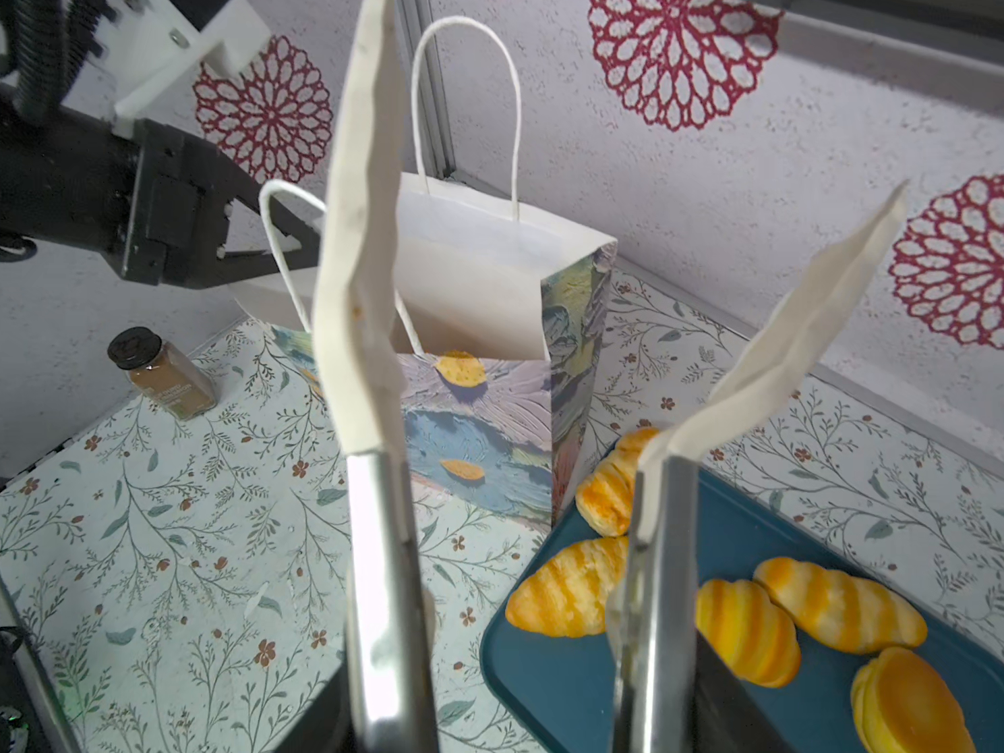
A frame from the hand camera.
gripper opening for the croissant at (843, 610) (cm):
5.7
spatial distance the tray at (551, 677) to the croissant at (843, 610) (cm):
24.4
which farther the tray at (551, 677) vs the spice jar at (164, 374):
spice jar
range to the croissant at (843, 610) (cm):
36.6
